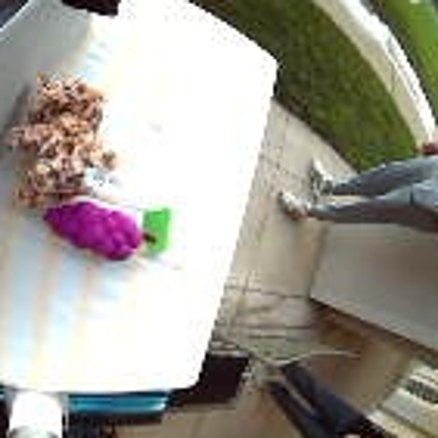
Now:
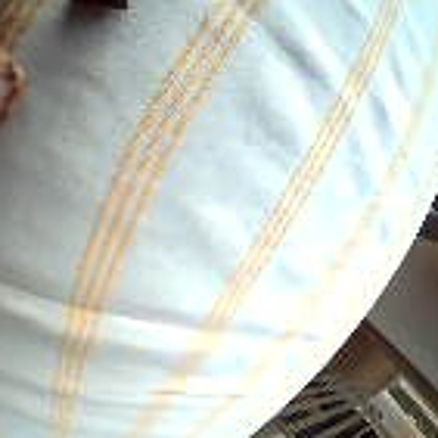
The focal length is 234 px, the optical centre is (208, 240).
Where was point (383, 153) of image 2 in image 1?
[201, 149]
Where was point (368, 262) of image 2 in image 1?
[217, 193]
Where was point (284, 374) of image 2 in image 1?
[200, 257]
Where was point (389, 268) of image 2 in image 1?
[239, 198]
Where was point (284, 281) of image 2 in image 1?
[174, 197]
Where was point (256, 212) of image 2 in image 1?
[155, 173]
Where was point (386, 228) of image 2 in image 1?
[221, 177]
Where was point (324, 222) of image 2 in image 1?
[182, 175]
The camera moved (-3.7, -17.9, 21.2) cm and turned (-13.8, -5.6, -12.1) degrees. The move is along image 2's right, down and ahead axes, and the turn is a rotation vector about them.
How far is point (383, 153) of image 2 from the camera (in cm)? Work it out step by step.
Same point in image 1: (201, 149)
Lens distortion: too large to triangulate
Estimated depth: about 10.9 cm
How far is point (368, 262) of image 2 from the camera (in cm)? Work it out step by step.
Same point in image 1: (217, 193)
Lens distortion: too large to triangulate
Estimated depth: about 14.9 cm
